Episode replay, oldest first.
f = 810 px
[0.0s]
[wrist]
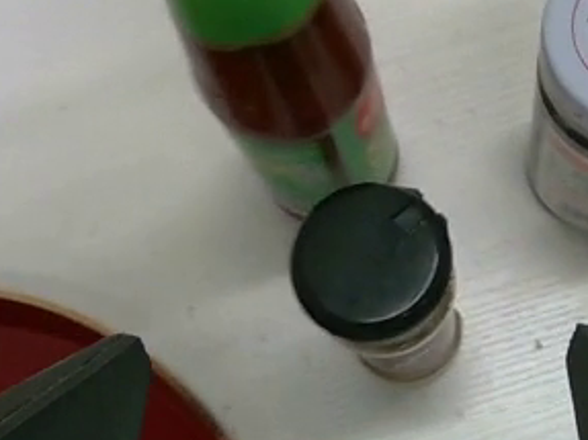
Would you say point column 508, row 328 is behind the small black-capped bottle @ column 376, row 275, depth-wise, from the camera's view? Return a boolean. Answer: true
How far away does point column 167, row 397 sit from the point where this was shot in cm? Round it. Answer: 30
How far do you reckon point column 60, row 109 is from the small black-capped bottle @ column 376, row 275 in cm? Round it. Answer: 21
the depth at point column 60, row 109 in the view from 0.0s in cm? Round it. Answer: 36
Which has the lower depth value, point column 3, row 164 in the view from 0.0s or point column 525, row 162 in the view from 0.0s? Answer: point column 525, row 162 in the view from 0.0s
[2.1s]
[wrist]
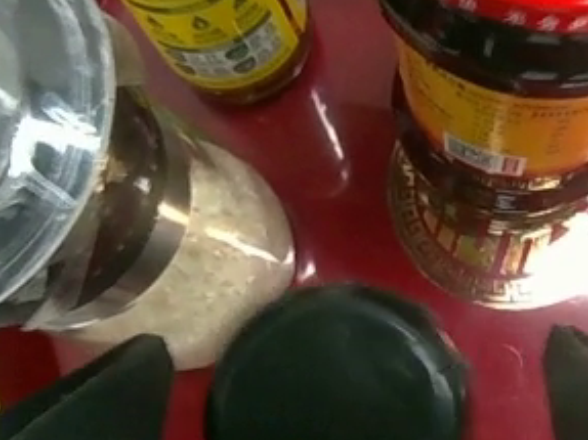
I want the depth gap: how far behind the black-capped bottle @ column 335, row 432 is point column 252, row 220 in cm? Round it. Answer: 9
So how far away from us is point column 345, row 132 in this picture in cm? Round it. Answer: 24
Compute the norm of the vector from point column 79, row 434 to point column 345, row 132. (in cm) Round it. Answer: 15
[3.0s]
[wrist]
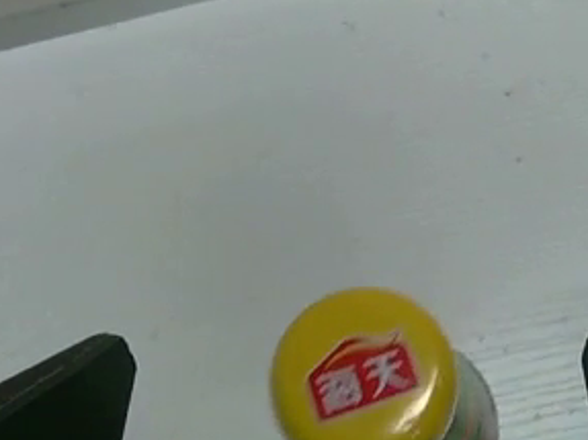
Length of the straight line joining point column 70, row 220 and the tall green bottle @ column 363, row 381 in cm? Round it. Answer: 27
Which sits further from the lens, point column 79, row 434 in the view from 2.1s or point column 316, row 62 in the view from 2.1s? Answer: point column 316, row 62 in the view from 2.1s
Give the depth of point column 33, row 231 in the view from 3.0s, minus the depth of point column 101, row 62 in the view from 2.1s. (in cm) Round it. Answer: 27
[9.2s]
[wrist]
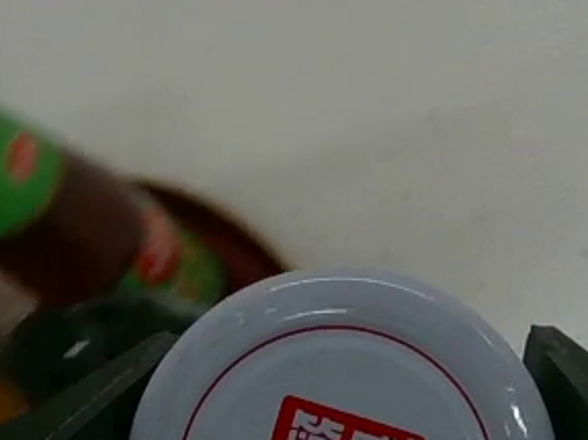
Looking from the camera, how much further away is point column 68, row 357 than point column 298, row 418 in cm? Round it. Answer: 12
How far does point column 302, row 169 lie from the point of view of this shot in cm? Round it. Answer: 38
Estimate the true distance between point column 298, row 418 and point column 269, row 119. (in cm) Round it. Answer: 31
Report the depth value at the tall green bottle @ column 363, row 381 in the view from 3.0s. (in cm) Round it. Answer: 14
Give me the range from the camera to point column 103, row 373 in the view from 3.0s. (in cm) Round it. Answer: 14
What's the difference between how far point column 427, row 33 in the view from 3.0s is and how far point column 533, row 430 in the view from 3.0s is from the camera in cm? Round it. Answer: 7
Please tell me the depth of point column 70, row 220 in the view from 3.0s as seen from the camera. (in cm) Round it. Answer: 38
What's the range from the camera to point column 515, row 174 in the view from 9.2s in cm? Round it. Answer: 35
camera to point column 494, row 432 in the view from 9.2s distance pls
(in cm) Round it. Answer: 10
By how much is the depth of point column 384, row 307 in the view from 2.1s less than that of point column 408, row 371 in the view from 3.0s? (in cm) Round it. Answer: 2
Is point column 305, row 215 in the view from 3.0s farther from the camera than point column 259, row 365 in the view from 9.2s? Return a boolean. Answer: true
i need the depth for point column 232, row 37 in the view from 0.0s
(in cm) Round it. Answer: 20
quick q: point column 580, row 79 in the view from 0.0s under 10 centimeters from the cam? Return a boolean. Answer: false
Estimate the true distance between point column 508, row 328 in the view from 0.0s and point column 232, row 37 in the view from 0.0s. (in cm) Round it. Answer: 15
